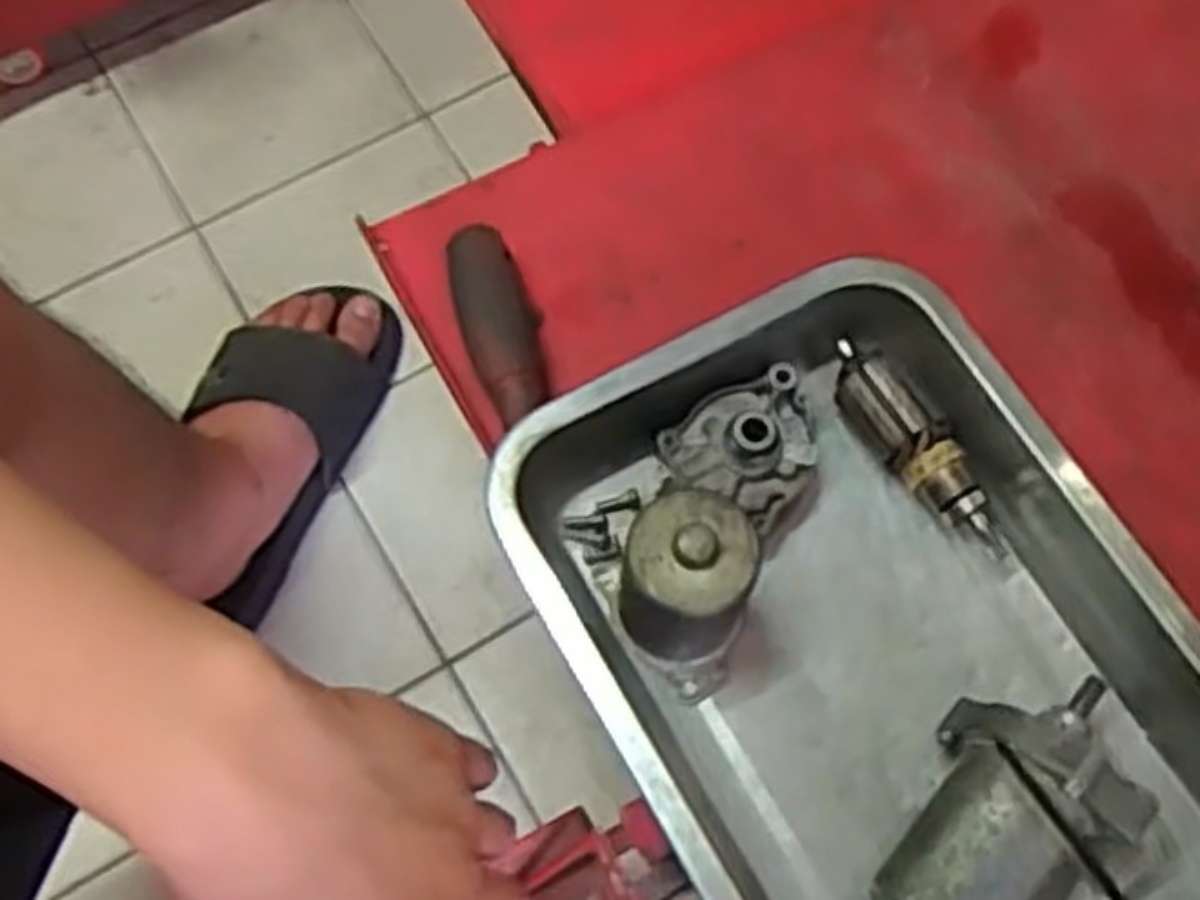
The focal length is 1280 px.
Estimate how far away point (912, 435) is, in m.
0.524
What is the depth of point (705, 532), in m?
0.478
